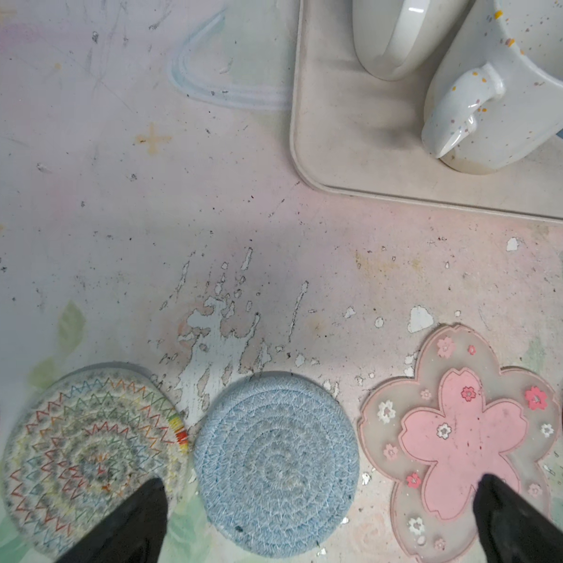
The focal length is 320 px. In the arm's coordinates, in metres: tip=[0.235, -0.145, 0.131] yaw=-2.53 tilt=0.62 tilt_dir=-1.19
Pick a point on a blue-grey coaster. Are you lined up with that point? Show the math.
Blue-grey coaster: at (276, 452)
Spot straight below the gripper: (288, 411)
Error right in the picture ≈ -0.008 m
Error up in the picture ≈ -0.024 m
Picture right, in the arm's axes = (cos(yaw), sin(yaw)) = (cos(-2.53), sin(-2.53)) = (-0.819, -0.574)
Picture up, in the arm's axes = (-sin(yaw), cos(yaw)) = (0.574, -0.819)
Move = error right × picture right + error up × picture up = -0.008 × (-0.819, -0.574) + (-0.024) × (0.574, -0.819) = (-0.007, 0.024) m
Target = tip + move = (0.235, -0.145) + (-0.007, 0.024) = (0.228, -0.121) m
Distance to move = √((-0.007)² + 0.024²) = 0.025 m
Lined up (within 0.02 m)? 0.025 ≥ 0.02, so no
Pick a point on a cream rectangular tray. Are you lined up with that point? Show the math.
Cream rectangular tray: at (357, 151)
Spot straight below the gripper: (288, 411)
Error right in the picture ≈ 0.051 m
Error up in the picture ≈ 0.181 m
Picture right, in the arm's axes = (cos(yaw), sin(yaw)) = (cos(-2.53), sin(-2.53)) = (-0.819, -0.574)
Picture up, in the arm's axes = (-sin(yaw), cos(yaw)) = (0.574, -0.819)
Move = error right × picture right + error up × picture up = 0.051 × (-0.819, -0.574) + 0.181 × (0.574, -0.819) = (0.062, -0.178) m
Target = tip + move = (0.235, -0.145) + (0.062, -0.178) = (0.297, -0.323) m
Distance to move = √(0.062² + (-0.178)²) = 0.188 m
Lined up (within 0.02 m)? 0.188 ≥ 0.02, so no
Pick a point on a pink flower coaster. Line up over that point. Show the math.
Pink flower coaster: at (460, 423)
Spot straight below the gripper: (288, 411)
Error right in the picture ≈ 0.127 m
Error up in the picture ≈ -0.012 m
Picture right, in the arm's axes = (cos(yaw), sin(yaw)) = (cos(-2.53), sin(-2.53)) = (-0.819, -0.574)
Picture up, in the arm's axes = (-sin(yaw), cos(yaw)) = (0.574, -0.819)
Move = error right × picture right + error up × picture up = 0.127 × (-0.819, -0.574) + (-0.012) × (0.574, -0.819) = (-0.111, -0.063) m
Target = tip + move = (0.235, -0.145) + (-0.111, -0.063) = (0.124, -0.208) m
Distance to move = √((-0.111)² + (-0.063)²) = 0.128 m
Lined up before the move (within 0.02 m)? 0.128 ≥ 0.02, so no
